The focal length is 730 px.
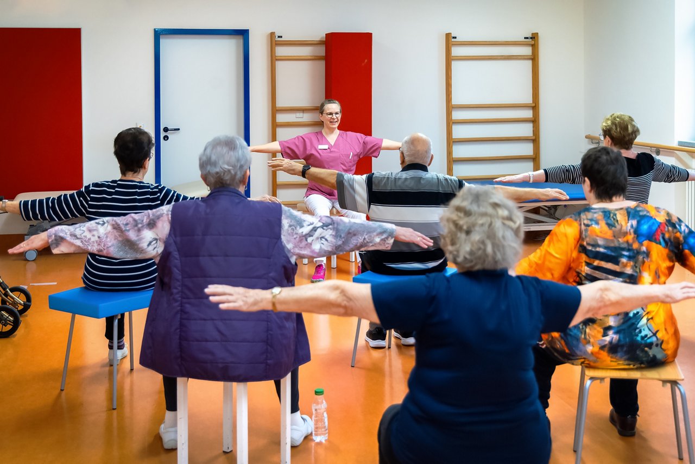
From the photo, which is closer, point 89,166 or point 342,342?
point 342,342

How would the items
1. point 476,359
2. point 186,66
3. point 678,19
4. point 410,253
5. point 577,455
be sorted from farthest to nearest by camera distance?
point 186,66, point 678,19, point 410,253, point 577,455, point 476,359

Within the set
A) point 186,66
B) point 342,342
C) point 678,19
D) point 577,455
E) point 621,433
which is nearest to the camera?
point 577,455

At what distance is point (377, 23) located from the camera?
24.3ft

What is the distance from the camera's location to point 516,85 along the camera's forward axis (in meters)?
7.64

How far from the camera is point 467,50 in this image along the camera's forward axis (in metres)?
7.55

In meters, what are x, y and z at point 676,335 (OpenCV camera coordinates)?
(1.09, 0.34, 2.44)

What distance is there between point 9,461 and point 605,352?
2133 millimetres

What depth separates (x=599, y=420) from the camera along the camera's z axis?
302cm

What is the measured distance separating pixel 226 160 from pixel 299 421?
43.3 inches

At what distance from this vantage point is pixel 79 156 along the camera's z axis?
23.4ft

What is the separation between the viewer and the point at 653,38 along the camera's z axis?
6.48 m

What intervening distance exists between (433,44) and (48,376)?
5263mm

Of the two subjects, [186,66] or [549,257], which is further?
[186,66]

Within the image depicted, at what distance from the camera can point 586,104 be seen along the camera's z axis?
777cm

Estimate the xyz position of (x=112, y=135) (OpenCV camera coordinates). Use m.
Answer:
(-2.30, -0.95, 7.19)

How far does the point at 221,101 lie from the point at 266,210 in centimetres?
533

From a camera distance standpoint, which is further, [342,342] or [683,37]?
[683,37]

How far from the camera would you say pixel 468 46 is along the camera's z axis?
24.8 feet

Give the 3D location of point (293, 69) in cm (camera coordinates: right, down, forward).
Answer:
(-54, -161, 730)

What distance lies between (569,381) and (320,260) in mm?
2597

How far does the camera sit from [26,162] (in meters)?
7.05

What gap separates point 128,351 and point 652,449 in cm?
256
